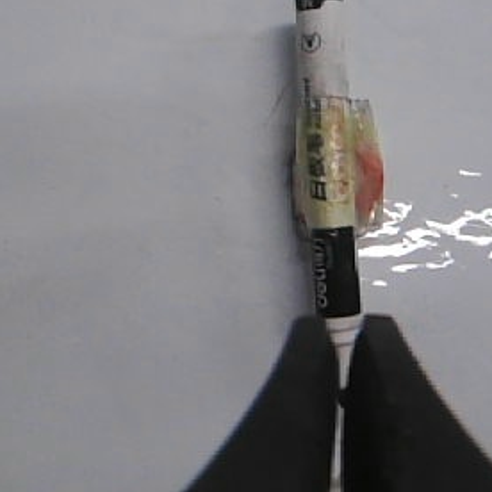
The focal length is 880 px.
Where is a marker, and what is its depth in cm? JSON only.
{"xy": [327, 152], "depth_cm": 26.6}
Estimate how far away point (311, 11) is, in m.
0.267
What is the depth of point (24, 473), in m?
0.280
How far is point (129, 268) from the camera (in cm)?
28.6
